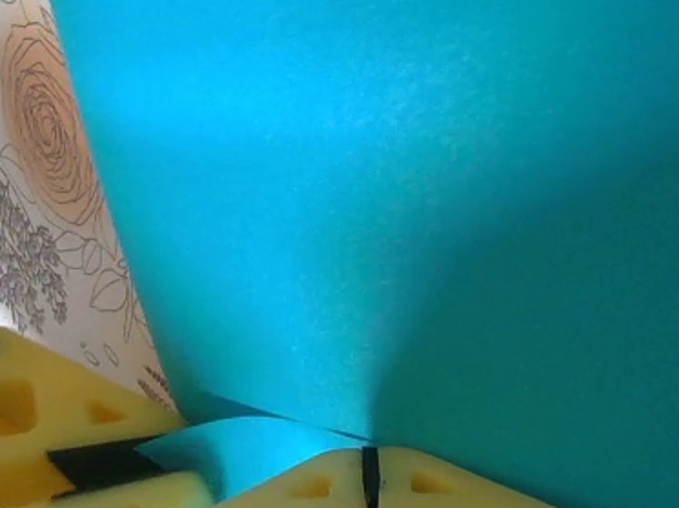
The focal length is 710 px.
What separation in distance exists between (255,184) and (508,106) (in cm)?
3.9

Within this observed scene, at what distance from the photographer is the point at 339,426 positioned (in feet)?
0.321

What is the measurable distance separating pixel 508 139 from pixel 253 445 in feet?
0.224

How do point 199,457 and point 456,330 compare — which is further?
point 199,457

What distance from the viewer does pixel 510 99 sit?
65 mm

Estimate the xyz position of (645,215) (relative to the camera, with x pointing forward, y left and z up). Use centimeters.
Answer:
(6.0, -2.6, 0.3)

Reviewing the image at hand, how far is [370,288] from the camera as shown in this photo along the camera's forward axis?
0.085 m

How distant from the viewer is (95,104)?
0.111 metres

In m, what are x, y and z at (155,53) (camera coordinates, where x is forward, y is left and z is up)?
(0.098, 0.025, 0.028)

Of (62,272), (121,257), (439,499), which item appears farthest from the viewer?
(62,272)

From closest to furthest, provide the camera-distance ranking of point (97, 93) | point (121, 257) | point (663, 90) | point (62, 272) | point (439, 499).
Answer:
point (663, 90)
point (439, 499)
point (97, 93)
point (121, 257)
point (62, 272)

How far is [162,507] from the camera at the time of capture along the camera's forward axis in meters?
0.105

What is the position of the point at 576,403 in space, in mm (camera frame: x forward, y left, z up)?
(71, -24, -15)

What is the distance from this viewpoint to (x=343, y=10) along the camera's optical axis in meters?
0.074

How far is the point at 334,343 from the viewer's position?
93mm

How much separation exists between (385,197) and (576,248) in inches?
0.89

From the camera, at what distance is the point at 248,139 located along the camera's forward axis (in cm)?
9.1

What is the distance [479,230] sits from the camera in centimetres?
7.2

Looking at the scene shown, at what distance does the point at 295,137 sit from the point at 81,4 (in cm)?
4.5

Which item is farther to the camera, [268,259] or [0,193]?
[0,193]

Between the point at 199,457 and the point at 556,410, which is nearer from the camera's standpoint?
the point at 556,410
